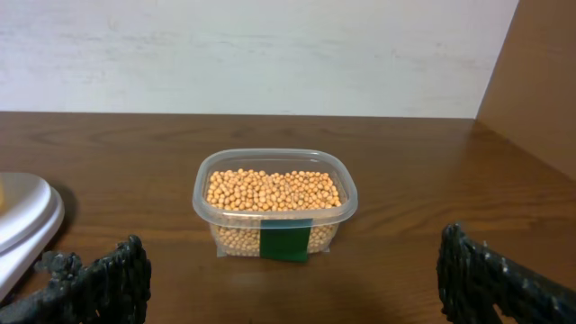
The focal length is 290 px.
L/R of the white scale at column 31, row 206 w.r.t. gripper - left
gripper advance needed to reach the white scale at column 31, row 206 - 17.0 centimetres
